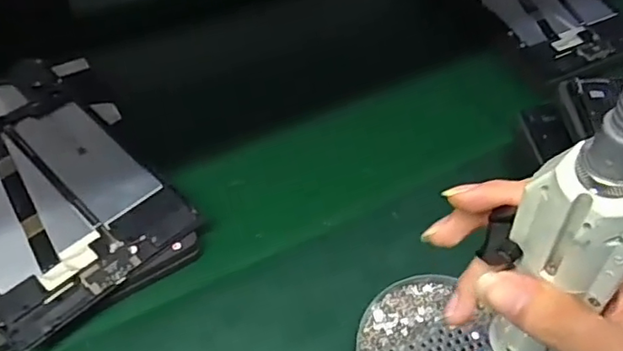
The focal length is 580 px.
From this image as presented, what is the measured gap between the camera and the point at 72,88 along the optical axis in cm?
52.7

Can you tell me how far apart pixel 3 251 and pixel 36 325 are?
6.7 centimetres

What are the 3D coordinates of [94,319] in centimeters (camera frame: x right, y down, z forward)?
(-15.2, 10.2, 41.6)

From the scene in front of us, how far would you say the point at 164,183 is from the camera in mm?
466

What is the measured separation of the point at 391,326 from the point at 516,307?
0.205m

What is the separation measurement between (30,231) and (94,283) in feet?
0.231

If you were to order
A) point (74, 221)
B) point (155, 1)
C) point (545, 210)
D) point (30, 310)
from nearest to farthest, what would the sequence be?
point (545, 210) → point (30, 310) → point (74, 221) → point (155, 1)

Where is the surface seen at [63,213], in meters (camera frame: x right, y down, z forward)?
(-0.186, 0.029, 0.450)

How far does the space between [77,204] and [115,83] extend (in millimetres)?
528

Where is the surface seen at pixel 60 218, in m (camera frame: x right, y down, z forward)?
(-0.187, 0.032, 0.447)

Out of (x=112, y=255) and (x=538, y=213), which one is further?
(x=112, y=255)

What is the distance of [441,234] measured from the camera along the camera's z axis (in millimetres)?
257

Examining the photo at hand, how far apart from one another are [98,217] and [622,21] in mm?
562

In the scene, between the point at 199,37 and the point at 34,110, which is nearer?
the point at 34,110

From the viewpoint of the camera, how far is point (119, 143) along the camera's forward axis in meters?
0.497

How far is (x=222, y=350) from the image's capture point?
409mm

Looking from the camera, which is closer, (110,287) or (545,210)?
(545,210)

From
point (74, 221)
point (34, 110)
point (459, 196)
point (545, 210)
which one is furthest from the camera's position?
point (34, 110)

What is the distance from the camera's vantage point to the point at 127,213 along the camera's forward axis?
1.473 ft

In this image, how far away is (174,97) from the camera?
0.954 meters

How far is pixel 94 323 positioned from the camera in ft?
1.357

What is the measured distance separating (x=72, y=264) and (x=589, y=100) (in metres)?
0.396

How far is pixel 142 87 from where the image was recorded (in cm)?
94.7
